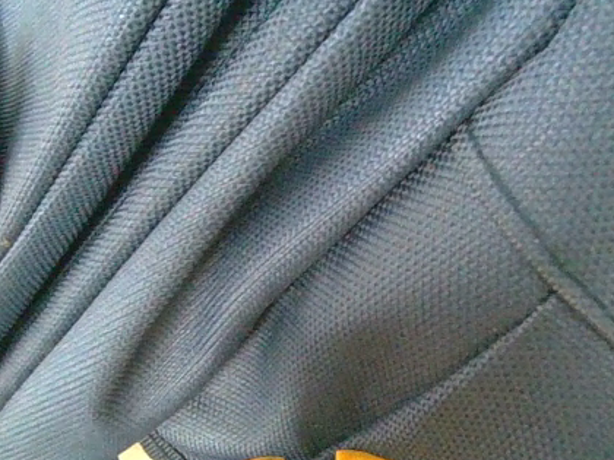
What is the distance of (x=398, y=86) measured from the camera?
0.08m

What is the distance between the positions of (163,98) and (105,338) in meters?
0.04

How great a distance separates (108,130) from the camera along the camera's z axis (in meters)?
0.09

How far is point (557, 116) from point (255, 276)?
0.05m

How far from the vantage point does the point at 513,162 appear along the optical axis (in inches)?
2.93

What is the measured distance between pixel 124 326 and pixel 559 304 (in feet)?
0.22

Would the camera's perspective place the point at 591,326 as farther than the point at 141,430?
No

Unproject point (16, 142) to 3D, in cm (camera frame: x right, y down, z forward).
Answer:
(-5.4, -1.6, 10.8)

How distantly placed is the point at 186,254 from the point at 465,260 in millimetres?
42

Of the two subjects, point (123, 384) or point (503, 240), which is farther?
point (123, 384)

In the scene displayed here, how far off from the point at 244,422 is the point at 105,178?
4.7 cm

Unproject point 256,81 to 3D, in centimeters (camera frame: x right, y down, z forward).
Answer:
(-0.7, -2.1, 8.3)

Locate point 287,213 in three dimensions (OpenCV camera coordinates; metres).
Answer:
(-0.003, -0.002, 0.089)

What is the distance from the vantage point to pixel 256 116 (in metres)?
0.09

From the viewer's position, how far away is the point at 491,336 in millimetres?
79

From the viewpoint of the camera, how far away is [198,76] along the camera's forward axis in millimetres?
88

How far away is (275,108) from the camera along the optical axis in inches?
3.25

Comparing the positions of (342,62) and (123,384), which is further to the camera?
(123,384)

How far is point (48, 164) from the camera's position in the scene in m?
0.10

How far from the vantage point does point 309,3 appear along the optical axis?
3.14 inches

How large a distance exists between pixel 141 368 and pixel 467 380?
0.06 metres
